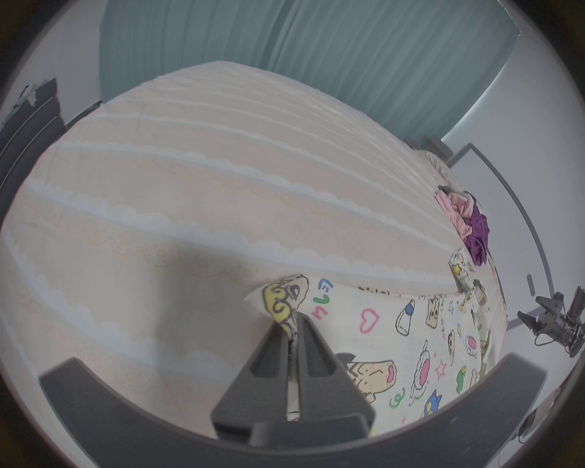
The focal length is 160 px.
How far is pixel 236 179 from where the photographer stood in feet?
0.445

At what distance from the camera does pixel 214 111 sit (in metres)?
0.191

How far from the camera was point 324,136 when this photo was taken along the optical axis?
26.9 centimetres

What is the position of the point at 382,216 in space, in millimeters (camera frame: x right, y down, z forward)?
(125, -24, 199)

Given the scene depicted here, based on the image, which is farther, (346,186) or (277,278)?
(346,186)

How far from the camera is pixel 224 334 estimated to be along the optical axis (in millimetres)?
73

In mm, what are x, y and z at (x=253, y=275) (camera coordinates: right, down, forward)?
(-25, 27, 98)

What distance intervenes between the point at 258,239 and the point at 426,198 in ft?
1.617

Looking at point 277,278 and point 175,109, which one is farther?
point 175,109

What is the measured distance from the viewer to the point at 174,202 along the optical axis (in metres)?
0.103

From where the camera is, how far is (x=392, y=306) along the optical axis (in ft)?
0.383

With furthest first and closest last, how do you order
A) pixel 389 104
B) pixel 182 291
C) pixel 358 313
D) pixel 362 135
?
pixel 389 104 > pixel 362 135 > pixel 358 313 > pixel 182 291

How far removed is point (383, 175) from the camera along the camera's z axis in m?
0.285

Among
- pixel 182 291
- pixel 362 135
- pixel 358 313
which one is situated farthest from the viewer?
pixel 362 135

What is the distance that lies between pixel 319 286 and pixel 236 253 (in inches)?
2.32

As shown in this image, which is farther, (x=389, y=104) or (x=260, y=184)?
(x=389, y=104)

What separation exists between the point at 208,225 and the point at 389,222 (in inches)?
8.52

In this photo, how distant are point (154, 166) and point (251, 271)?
0.132 metres

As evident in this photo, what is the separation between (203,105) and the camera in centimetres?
19.3

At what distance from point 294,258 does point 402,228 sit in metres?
0.187

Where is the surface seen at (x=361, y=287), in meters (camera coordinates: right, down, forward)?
(0.058, 0.044, 0.121)

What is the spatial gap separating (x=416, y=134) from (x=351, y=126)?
4.988 feet

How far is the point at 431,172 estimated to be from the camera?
74.8 cm
